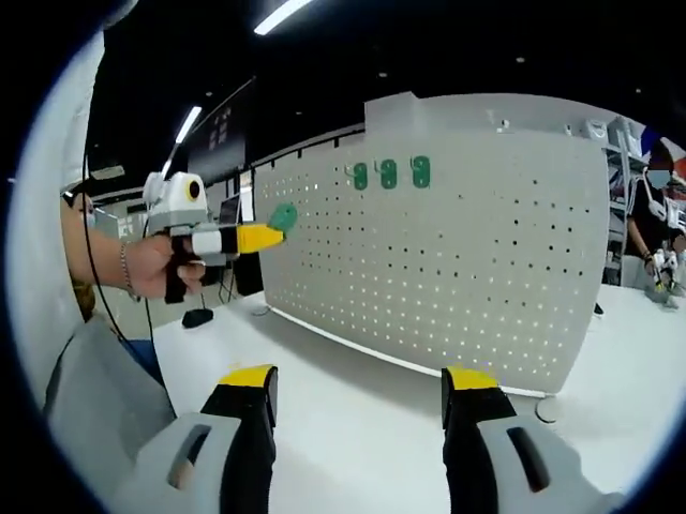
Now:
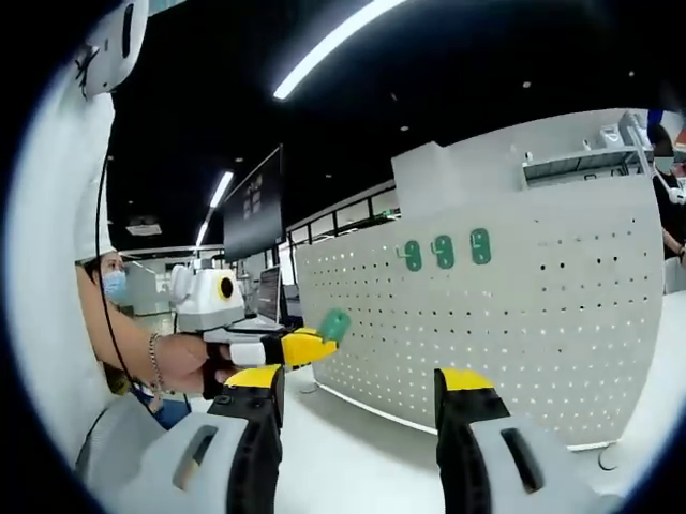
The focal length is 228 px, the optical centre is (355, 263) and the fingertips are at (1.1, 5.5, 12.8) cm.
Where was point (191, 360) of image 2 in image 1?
[157, 258]
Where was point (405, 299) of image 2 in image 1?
[351, 217]
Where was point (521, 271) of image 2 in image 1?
[461, 201]
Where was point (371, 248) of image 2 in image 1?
[323, 169]
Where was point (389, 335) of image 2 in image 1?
[334, 253]
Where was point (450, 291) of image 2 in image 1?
[392, 212]
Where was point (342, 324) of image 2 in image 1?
[290, 216]
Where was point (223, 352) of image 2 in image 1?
[186, 245]
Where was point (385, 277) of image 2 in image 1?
[334, 196]
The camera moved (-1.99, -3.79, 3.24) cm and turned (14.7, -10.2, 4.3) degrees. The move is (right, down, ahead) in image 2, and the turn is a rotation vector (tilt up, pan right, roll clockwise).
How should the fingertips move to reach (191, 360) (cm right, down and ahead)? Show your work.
Same point in image 1: (157, 258)
Lens distortion: too large to triangulate
Depth ~ 17.3 cm
Right of the camera ~ -16.9 cm
Down from the camera ~ 10.0 cm
Offset = (right, down, depth) - fingertips = (-16.9, 10.0, 17.3) - (1.1, 5.5, 12.8) = (-18.0, 4.5, 4.5) cm
Between the fingers? no
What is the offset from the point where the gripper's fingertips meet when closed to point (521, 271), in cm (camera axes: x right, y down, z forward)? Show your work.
Same point in image 1: (461, 201)
Lens distortion: too large to triangulate
Depth ~ 21.5 cm
Right of the camera ~ 19.5 cm
Down from the camera ~ 1.0 cm
Offset = (right, down, depth) - fingertips = (19.5, 1.0, 21.5) - (1.1, 5.5, 12.8) = (18.4, -4.5, 8.7) cm
Between the fingers? no
